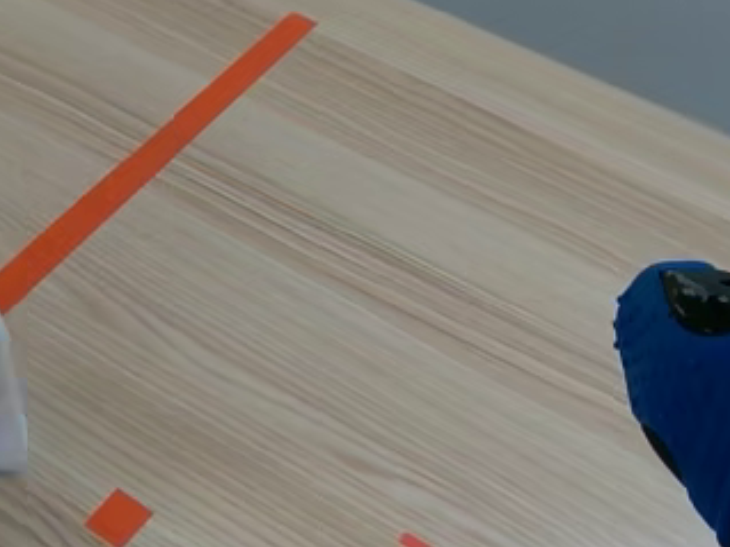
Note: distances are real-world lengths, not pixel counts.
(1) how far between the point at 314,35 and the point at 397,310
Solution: Best guess: 209 millimetres.
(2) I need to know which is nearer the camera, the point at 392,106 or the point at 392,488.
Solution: The point at 392,488 is closer.
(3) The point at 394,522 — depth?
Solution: I'd say 375 millimetres.
